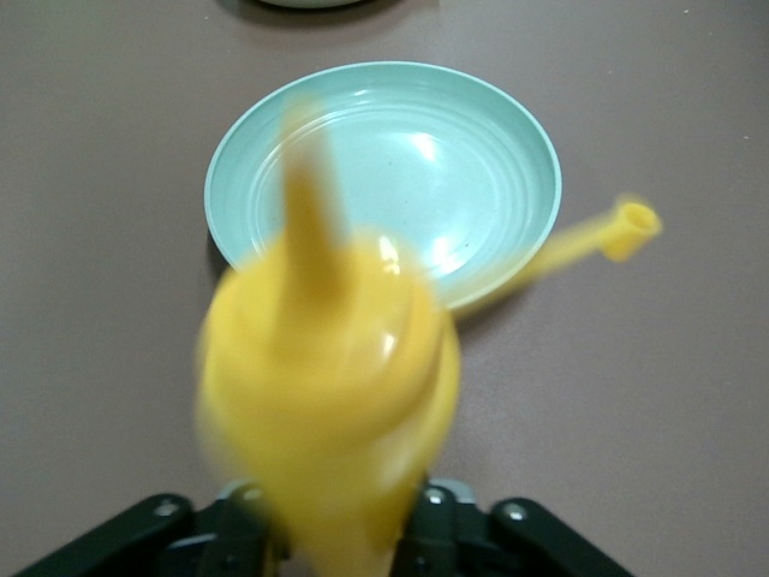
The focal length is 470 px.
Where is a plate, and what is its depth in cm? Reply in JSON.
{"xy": [445, 165], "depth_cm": 29.0}
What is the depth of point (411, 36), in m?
0.377
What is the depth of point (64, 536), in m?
0.193
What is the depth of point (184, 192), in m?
0.295
